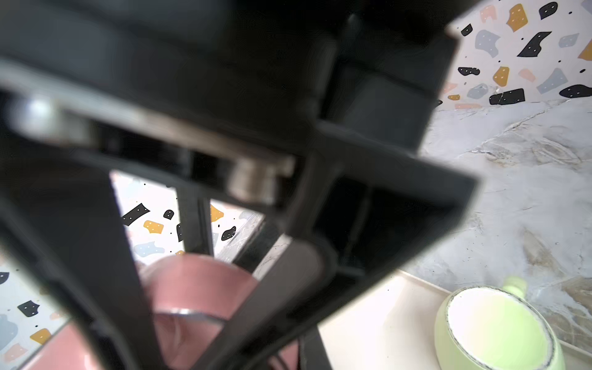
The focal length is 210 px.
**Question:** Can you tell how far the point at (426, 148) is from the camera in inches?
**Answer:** 17.7

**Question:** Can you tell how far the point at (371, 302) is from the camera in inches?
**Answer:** 11.6

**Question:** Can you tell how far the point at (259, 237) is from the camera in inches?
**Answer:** 3.6

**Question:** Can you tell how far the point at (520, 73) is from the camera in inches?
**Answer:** 17.3

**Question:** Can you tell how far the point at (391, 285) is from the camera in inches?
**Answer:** 11.7

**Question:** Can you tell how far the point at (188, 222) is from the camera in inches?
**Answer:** 3.3

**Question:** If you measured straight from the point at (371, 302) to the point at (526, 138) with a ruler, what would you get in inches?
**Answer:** 14.9

